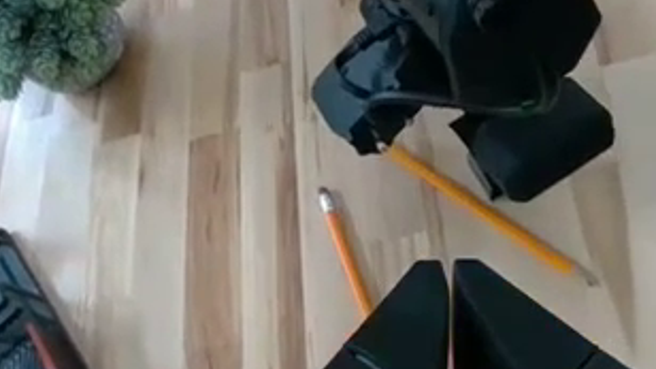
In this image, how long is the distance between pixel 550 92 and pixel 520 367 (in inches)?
8.38

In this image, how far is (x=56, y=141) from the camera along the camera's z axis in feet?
1.984

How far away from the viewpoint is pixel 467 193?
444 mm

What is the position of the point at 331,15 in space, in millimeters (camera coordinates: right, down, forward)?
(4, -134, 552)

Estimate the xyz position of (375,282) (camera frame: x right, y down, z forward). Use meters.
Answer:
(0.032, 0.063, 0.447)

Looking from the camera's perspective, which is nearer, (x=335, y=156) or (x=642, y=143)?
(x=642, y=143)

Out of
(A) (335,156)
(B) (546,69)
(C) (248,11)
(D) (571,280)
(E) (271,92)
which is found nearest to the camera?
(B) (546,69)

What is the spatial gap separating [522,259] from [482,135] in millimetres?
121

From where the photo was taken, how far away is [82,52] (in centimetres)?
53.3

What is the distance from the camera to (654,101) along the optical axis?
42.4cm

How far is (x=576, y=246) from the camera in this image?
0.408 metres

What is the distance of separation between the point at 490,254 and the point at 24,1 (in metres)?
0.368

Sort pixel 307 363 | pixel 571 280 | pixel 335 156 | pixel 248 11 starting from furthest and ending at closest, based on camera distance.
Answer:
pixel 248 11, pixel 335 156, pixel 307 363, pixel 571 280

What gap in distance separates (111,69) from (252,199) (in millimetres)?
204

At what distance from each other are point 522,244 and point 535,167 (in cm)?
11.2

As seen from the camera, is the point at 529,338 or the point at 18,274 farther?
the point at 18,274

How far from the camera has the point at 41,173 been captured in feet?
1.951

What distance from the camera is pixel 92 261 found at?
0.536m

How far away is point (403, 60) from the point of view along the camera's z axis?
31.9 cm

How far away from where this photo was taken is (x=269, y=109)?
536mm

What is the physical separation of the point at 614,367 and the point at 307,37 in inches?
19.87

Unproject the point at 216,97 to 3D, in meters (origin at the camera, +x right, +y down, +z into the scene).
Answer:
(-0.087, -0.070, 0.560)

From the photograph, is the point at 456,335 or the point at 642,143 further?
the point at 642,143
